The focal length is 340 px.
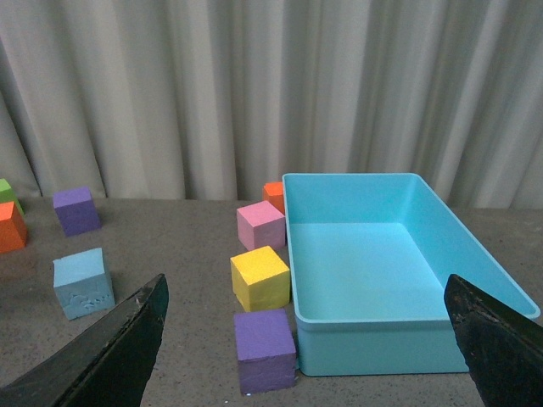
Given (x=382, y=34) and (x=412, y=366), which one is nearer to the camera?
(x=412, y=366)

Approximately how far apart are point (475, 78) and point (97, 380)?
717mm

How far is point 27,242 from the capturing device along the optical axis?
0.592 meters

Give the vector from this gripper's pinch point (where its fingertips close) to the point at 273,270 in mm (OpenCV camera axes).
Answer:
(-6, 58, 332)

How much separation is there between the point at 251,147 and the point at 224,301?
1.158 feet

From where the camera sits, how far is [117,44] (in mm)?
567

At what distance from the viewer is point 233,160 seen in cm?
70.1

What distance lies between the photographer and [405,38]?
60.2 centimetres

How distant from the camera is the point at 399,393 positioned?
14.05 inches

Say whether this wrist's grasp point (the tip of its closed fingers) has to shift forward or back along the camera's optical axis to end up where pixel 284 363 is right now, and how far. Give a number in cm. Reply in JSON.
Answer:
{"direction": "forward", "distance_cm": 23.9}

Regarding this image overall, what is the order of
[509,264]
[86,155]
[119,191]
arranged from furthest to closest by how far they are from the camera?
1. [119,191]
2. [86,155]
3. [509,264]

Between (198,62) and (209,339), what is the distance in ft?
1.514

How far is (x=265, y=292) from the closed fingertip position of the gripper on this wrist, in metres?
0.342

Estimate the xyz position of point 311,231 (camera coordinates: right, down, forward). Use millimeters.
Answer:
(73, 43, 624)

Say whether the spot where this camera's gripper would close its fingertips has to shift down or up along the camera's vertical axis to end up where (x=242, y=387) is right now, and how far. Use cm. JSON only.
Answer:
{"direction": "down", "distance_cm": 16.5}

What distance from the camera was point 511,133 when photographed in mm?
636

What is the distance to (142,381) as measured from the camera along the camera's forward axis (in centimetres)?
8.5

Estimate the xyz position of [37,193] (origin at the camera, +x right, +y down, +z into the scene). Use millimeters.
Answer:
(-516, -31, 738)

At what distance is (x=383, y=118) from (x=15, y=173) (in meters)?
0.767

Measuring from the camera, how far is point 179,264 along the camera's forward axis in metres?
0.540

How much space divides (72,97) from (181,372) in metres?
0.536

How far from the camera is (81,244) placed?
1.922 ft

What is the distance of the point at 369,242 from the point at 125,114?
0.509m

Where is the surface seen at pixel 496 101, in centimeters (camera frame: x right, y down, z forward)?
(43.3, -20.5, 64.4)

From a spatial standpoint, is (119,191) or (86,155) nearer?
(86,155)

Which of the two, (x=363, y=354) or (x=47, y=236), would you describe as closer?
(x=363, y=354)

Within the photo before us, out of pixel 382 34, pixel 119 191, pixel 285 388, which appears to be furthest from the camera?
pixel 119 191
